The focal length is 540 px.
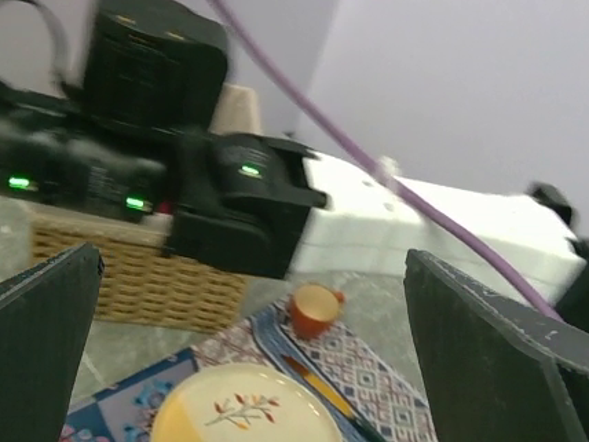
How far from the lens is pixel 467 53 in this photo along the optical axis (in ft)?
2.875

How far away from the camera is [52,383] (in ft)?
0.389

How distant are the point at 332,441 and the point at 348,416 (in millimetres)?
48

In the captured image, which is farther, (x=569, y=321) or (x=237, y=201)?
(x=569, y=321)

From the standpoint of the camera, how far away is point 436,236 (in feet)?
1.042

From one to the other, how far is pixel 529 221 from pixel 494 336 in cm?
27.4

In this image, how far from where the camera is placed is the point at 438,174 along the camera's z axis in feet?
3.185

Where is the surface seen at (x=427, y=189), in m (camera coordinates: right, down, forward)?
(0.081, -0.020, 0.334)

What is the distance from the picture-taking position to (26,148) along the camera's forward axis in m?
0.251

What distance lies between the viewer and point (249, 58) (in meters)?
0.964

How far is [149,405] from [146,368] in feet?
0.146

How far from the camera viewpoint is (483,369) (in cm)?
9.7

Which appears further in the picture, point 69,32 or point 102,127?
point 69,32

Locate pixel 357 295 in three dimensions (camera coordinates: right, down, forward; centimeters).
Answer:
(9.3, 11.1, 82.1)

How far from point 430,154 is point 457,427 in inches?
35.41

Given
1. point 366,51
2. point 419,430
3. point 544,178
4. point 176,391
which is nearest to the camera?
point 176,391

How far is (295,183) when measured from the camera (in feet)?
0.978

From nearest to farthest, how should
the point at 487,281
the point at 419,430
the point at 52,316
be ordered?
the point at 52,316 → the point at 487,281 → the point at 419,430

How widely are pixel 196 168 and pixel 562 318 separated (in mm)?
247

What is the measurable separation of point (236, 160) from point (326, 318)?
431mm

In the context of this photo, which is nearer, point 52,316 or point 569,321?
point 52,316

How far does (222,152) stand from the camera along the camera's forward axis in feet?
0.969

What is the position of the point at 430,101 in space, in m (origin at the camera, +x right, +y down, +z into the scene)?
(0.237, -0.210, 0.943)
